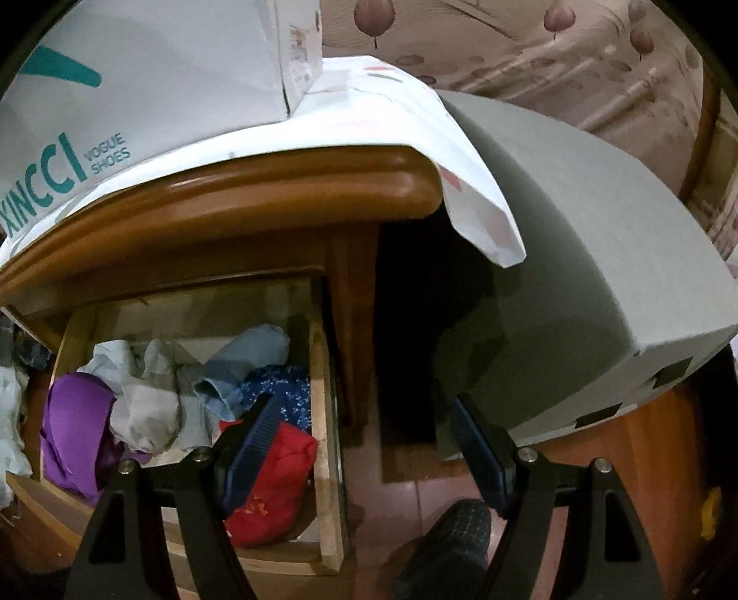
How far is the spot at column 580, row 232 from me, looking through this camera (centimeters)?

10.9cm

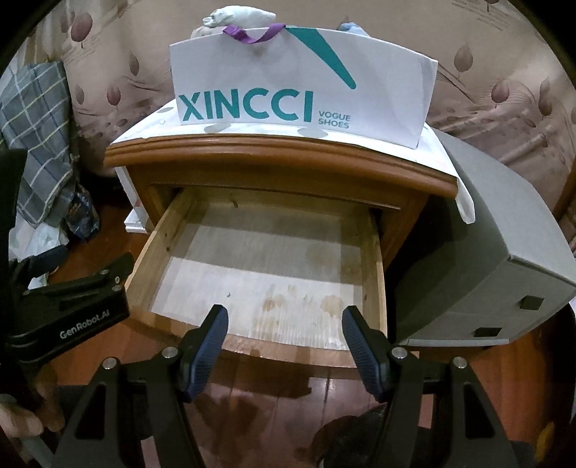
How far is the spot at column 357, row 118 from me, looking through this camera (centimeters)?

19.2cm

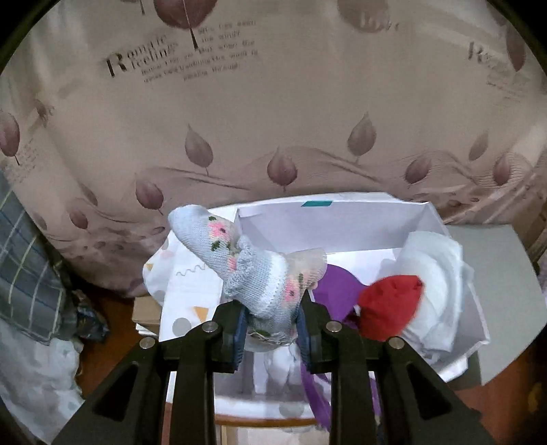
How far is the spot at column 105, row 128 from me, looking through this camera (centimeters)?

26.1cm

